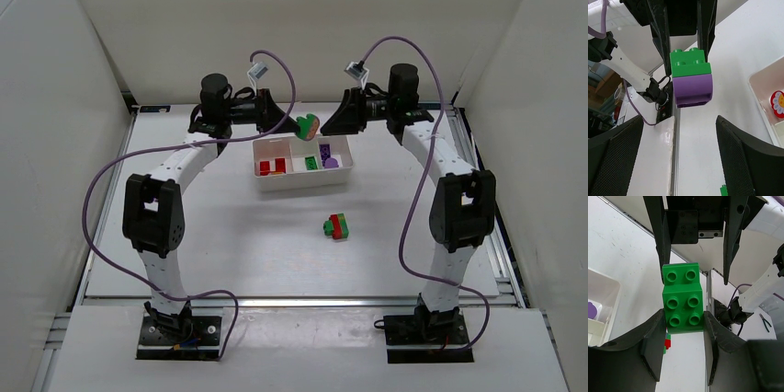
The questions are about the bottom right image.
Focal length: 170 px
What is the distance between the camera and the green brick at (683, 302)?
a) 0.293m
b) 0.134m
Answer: b) 0.134m
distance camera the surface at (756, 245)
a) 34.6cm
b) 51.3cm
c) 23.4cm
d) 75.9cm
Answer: d) 75.9cm
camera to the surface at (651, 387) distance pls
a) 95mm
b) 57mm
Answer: a) 95mm
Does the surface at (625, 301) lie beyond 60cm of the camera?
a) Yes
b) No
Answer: b) No
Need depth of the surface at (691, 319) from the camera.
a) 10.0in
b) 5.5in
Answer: b) 5.5in
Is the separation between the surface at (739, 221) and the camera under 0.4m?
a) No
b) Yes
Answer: b) Yes
